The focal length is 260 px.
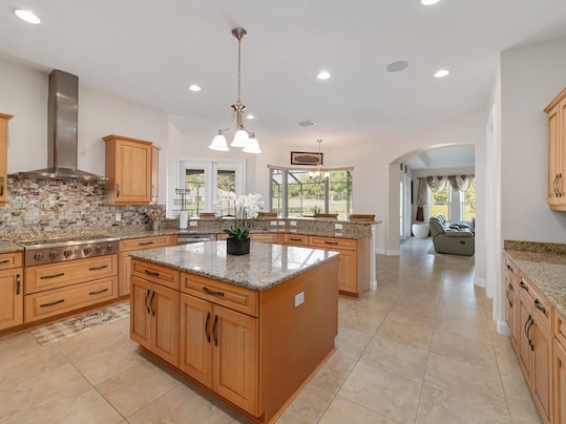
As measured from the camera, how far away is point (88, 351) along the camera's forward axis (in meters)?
2.38

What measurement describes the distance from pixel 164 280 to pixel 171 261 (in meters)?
0.17

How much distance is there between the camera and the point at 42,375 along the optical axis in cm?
205

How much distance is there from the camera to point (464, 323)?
307cm

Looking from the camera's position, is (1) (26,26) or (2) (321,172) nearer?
(1) (26,26)

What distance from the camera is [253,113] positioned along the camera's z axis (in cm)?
471

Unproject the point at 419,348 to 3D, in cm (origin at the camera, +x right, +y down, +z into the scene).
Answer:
(127, 128, 254)

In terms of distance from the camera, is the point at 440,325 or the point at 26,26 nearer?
the point at 26,26

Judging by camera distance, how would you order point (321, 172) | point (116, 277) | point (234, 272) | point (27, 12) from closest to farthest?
point (234, 272) < point (27, 12) < point (116, 277) < point (321, 172)

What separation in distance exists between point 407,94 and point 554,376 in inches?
142

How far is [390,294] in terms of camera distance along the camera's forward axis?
13.2 feet

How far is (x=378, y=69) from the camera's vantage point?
311 centimetres

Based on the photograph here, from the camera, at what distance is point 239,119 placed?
244 centimetres

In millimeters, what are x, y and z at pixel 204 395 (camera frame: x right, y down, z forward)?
(-567, 1305, 1893)

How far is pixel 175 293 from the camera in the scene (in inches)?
76.1

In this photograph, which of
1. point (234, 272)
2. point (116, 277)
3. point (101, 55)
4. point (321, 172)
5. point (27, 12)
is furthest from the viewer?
point (321, 172)

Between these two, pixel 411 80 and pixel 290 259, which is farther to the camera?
pixel 411 80

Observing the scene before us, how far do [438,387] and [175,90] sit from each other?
435cm

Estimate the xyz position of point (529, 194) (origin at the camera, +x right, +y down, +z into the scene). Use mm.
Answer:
(2403, -173, 2663)

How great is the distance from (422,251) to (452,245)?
2.71ft

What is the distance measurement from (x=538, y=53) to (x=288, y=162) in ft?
17.5

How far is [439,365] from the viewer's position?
7.50 ft

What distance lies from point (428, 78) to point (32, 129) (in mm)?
4964
